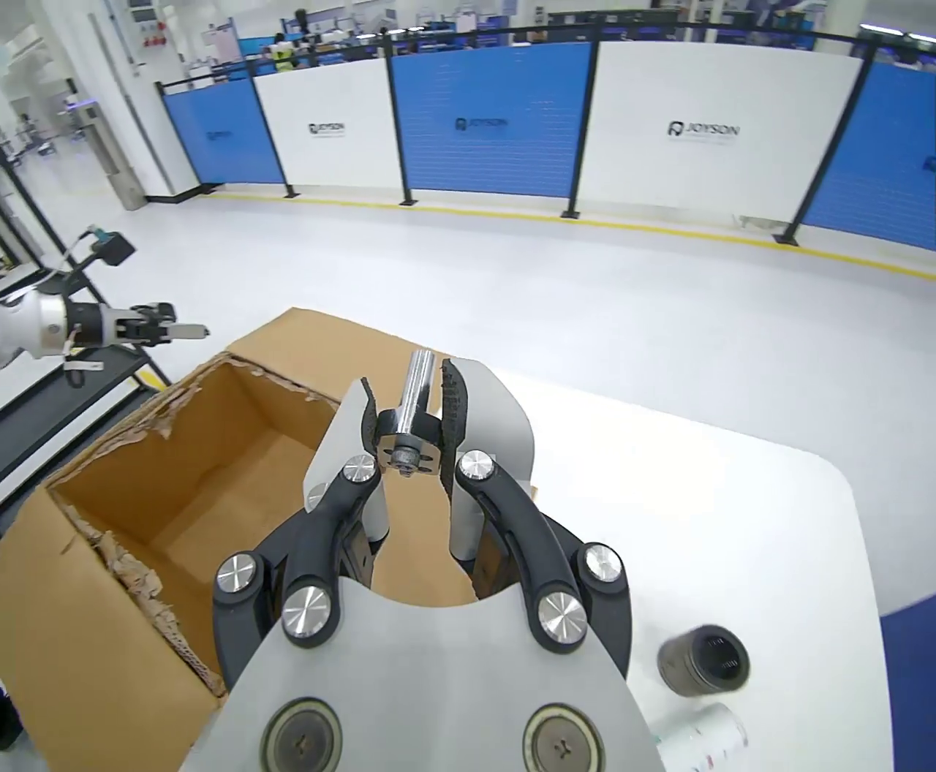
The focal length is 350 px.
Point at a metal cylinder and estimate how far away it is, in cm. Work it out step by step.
Pixel: (706, 660)
Edge pixels: (698, 627), (708, 693)
Span in the image = √((708 - 698)² + (693 - 627)²) = 67 px
Real span ≈ 5.1 cm
Distance from the camera = focal length × real span / span in the image = 350 × 5.1 / 67 = 26.6 cm
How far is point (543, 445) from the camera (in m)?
0.507
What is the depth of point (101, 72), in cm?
297.2
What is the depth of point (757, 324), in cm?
167.1
